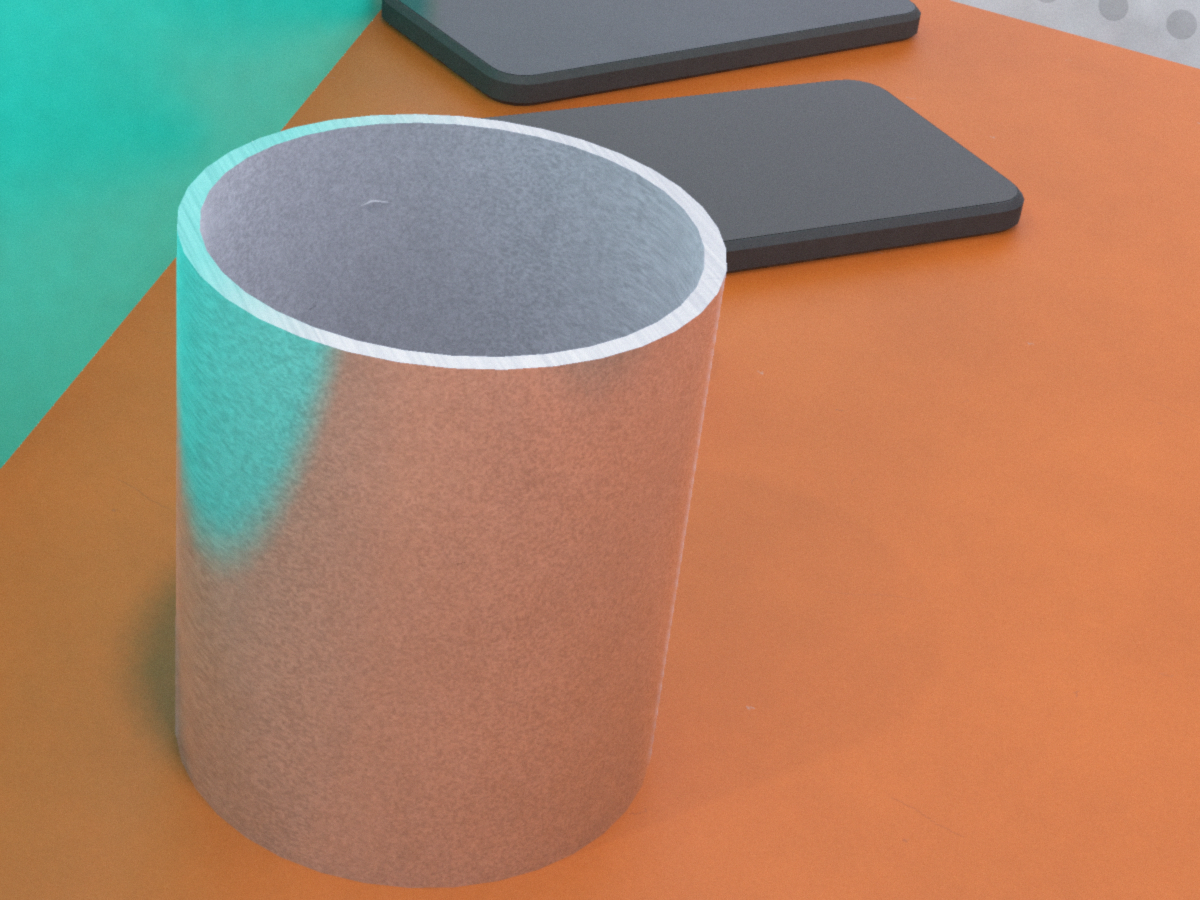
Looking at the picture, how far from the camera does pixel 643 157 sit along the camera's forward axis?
1.683 ft

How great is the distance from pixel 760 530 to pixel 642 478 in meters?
0.113

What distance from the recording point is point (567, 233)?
333mm

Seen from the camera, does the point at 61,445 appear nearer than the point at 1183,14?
Yes

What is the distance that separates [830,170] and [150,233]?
0.165 m

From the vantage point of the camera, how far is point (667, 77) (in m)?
0.571

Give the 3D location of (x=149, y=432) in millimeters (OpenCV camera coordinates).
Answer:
(-84, -3, 407)

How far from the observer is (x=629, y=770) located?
0.327 metres

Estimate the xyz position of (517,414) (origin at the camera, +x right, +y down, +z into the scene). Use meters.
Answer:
(-0.010, -0.004, 0.272)

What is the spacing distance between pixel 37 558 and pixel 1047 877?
6.87 inches

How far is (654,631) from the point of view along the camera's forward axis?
0.315 metres

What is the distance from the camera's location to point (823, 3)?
0.613 meters

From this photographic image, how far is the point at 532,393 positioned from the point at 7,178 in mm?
140

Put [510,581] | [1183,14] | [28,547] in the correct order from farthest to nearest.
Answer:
[1183,14]
[28,547]
[510,581]

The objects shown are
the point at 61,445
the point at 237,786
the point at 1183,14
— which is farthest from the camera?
the point at 1183,14

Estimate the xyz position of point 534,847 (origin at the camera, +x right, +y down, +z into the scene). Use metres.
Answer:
(-0.010, 0.058, 0.316)

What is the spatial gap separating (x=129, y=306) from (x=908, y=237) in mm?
179

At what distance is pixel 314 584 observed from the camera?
0.288 m

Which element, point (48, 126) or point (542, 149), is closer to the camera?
point (542, 149)

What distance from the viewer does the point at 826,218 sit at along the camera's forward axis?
49.6cm

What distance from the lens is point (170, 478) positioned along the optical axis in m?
0.395

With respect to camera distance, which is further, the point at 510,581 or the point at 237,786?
the point at 237,786

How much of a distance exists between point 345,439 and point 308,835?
6.8 cm
